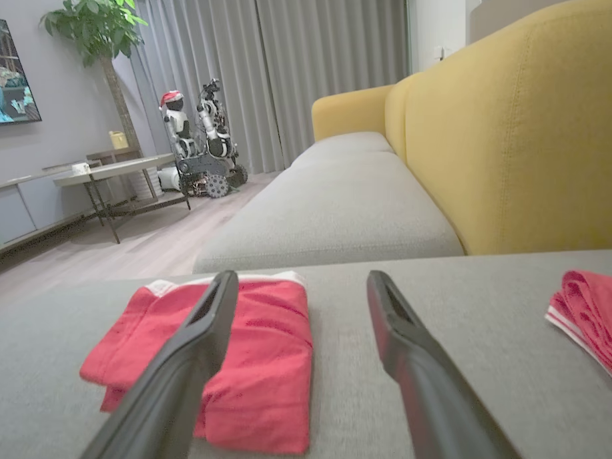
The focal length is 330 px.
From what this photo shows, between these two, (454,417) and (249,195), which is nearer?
(454,417)

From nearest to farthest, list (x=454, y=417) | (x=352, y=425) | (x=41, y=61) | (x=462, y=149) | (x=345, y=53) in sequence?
(x=454, y=417)
(x=352, y=425)
(x=462, y=149)
(x=41, y=61)
(x=345, y=53)

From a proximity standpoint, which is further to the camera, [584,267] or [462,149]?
[462,149]

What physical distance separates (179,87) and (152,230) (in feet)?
7.16

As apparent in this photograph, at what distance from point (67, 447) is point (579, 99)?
678mm

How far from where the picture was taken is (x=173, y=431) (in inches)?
2.33

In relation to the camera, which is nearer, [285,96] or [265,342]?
[265,342]

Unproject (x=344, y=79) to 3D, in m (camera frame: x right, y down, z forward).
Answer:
(0.387, -1.512, 3.448)

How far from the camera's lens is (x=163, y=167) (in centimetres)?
349.6

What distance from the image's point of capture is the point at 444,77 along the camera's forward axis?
81.7cm

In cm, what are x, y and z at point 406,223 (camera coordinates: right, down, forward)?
(20.0, -1.1, 65.8)

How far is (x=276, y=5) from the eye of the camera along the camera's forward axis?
10.887ft

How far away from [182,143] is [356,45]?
79.13 inches

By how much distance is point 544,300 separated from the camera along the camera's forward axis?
306 mm

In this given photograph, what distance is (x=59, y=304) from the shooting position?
1.580 feet

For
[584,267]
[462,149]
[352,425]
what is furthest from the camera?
[462,149]

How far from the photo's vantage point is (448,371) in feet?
0.23

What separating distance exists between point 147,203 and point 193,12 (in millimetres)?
2031

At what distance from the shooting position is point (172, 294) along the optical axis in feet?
1.00

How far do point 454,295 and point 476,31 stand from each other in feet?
5.25

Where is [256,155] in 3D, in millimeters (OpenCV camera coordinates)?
(-558, -842, 3805)

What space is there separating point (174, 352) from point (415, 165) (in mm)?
1240

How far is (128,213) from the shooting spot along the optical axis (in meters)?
2.42
